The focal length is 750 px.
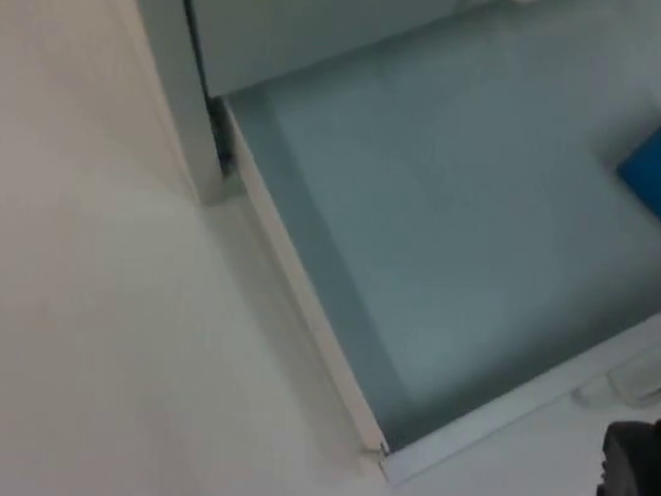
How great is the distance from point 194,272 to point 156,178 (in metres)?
0.059

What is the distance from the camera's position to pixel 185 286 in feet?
1.305

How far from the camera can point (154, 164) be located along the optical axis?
0.422m

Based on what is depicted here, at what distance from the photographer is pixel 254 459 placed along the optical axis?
36.7 centimetres

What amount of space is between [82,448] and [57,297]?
0.078m

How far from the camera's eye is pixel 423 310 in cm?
39.3

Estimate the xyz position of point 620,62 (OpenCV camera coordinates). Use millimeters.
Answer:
(172, -110, 448)

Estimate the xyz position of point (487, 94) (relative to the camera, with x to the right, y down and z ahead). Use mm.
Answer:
(90, -88, 433)

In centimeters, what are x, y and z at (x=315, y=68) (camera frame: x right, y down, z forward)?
(-0.8, -10.0, 42.7)

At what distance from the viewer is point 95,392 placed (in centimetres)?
37.8

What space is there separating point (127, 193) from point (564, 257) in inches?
9.40

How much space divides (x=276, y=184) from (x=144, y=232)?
0.245ft

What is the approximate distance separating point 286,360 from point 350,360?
3.3cm

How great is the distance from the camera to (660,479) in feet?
0.310

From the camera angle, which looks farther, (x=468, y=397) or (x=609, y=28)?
(x=609, y=28)

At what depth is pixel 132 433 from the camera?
1.217 feet

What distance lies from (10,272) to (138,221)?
2.70 inches

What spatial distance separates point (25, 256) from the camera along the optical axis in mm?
402

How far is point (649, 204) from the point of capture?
415 mm

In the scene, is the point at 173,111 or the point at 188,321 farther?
the point at 188,321
